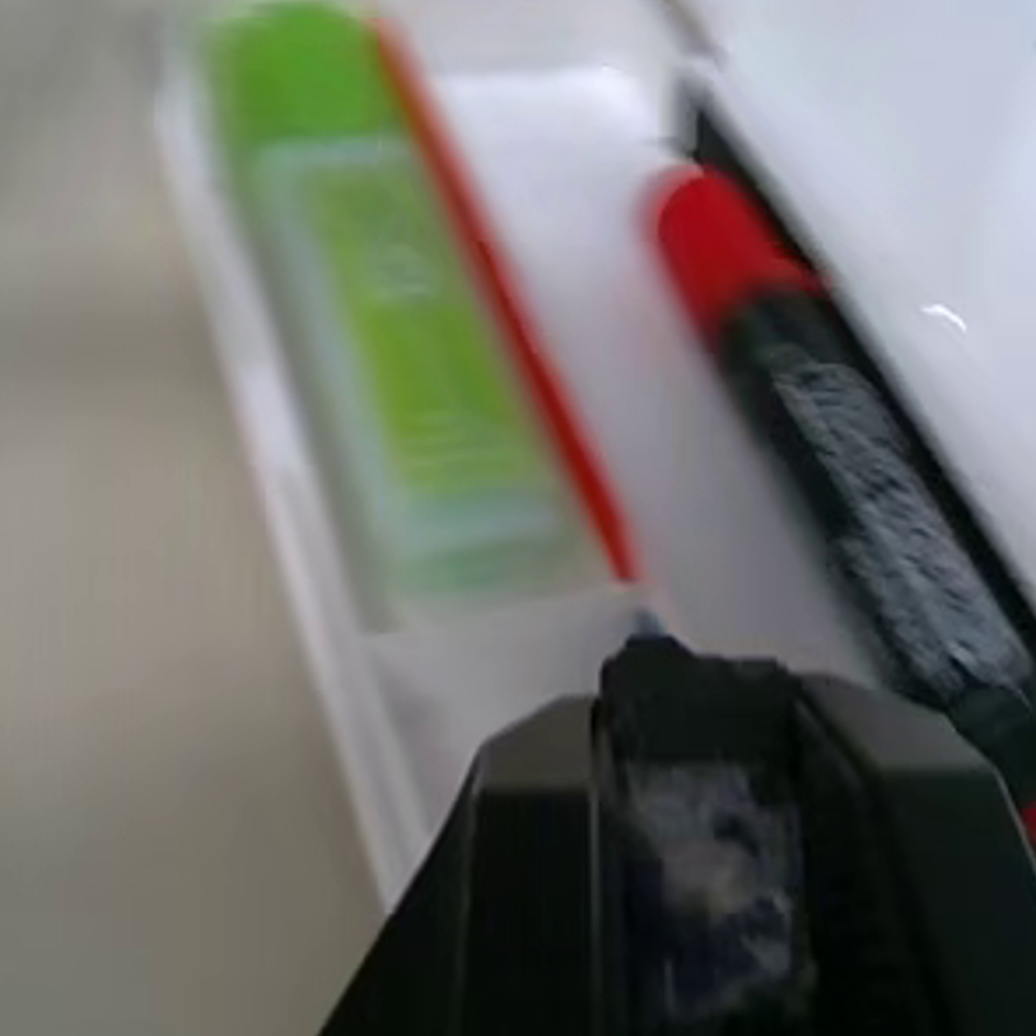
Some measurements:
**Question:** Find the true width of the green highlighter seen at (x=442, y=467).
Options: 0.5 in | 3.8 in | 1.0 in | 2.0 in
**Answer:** 1.0 in

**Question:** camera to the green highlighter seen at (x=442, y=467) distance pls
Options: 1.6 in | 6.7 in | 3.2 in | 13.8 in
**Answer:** 6.7 in

